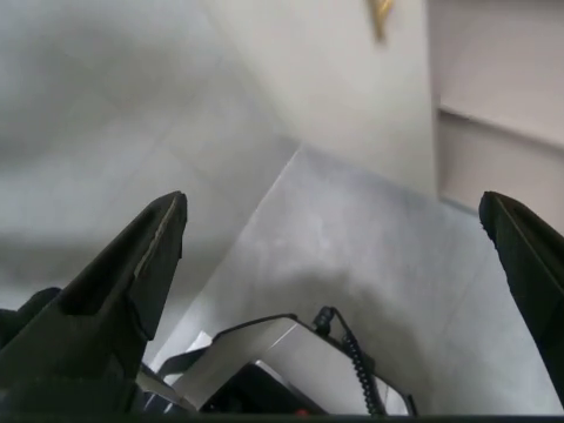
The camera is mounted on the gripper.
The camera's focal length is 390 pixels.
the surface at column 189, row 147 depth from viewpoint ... 29.6 inches
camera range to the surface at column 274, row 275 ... 39.8 inches
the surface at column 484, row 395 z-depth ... 27.4 inches
